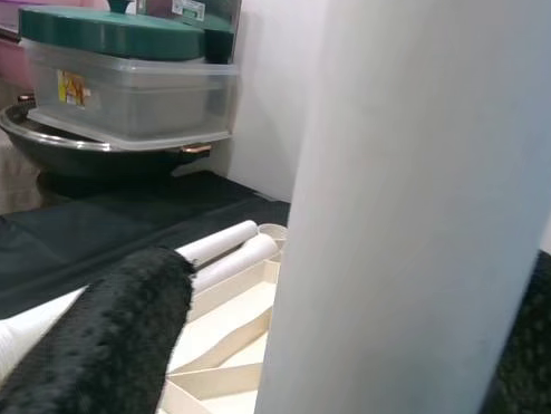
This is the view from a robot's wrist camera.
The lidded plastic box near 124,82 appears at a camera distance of 0.690 metres.
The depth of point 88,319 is 0.066 metres.
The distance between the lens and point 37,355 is 0.060 metres.
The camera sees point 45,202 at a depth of 0.731 metres.
